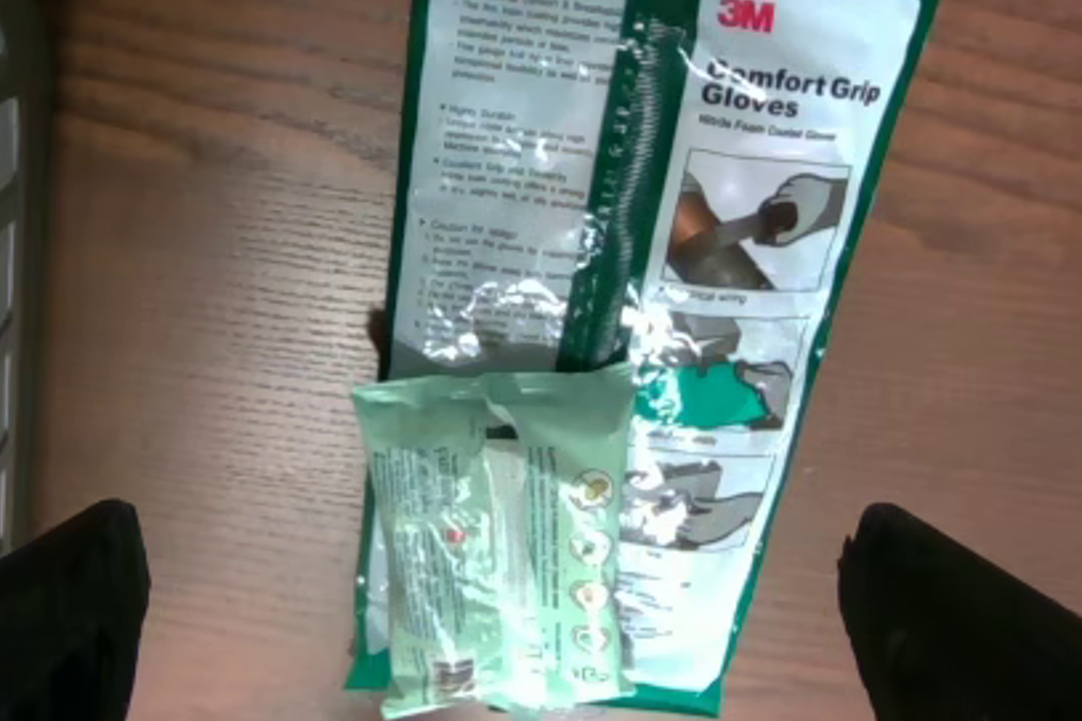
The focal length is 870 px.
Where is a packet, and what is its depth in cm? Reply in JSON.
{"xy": [495, 445], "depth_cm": 25.0}
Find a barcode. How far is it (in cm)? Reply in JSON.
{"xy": [455, 671], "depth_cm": 27.7}
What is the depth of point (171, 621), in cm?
31.3
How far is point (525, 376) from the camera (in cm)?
25.7
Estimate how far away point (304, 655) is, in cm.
32.0
